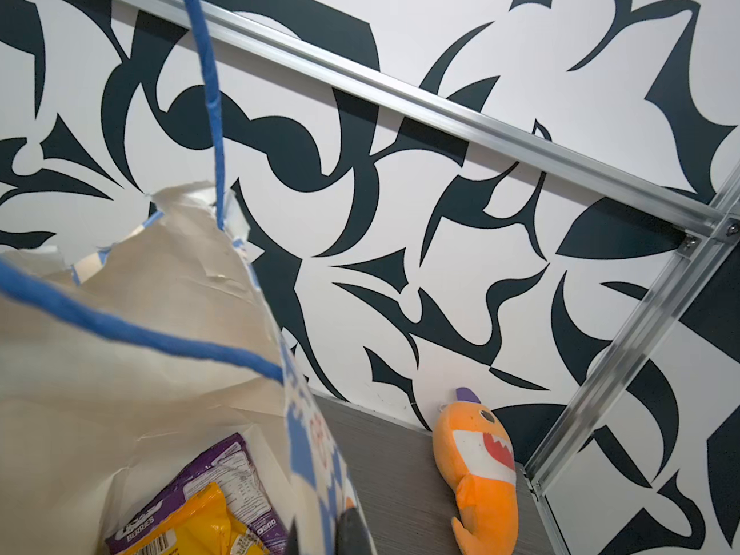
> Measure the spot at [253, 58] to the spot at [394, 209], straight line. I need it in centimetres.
24.9 cm
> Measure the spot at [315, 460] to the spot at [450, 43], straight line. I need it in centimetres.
50.4 cm
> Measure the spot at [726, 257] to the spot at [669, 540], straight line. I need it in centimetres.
33.2 cm
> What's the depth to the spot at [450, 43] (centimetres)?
47.4 cm
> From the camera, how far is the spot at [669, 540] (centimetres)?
44.4 cm
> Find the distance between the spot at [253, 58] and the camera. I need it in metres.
0.487 m
